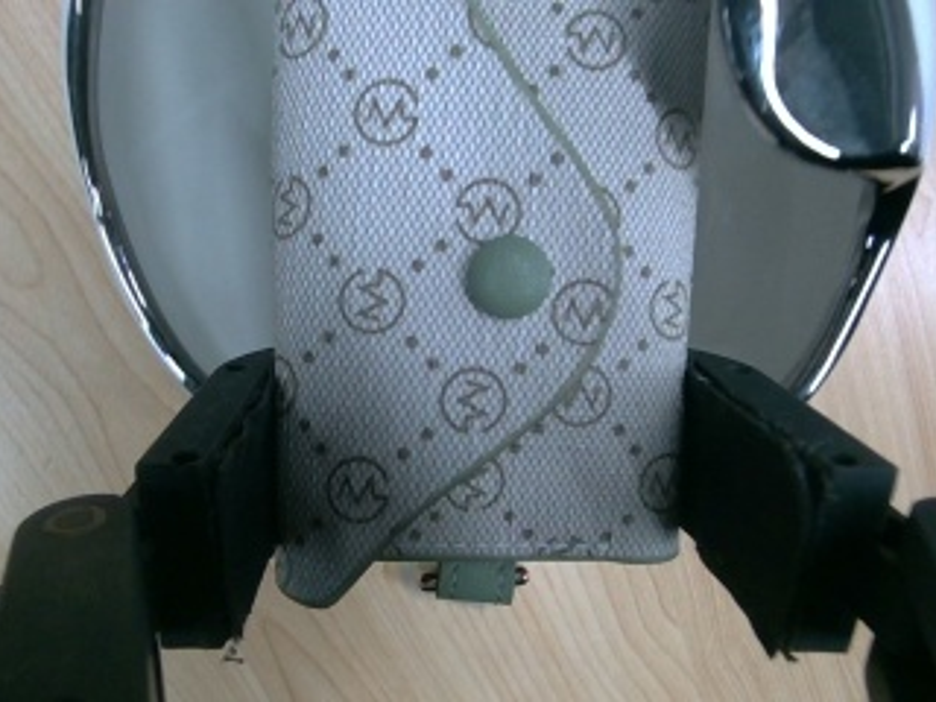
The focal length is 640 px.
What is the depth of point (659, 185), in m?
0.078
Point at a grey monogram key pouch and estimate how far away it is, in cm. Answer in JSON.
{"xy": [484, 276], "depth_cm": 7.8}
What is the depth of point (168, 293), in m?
0.110
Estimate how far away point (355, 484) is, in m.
0.083
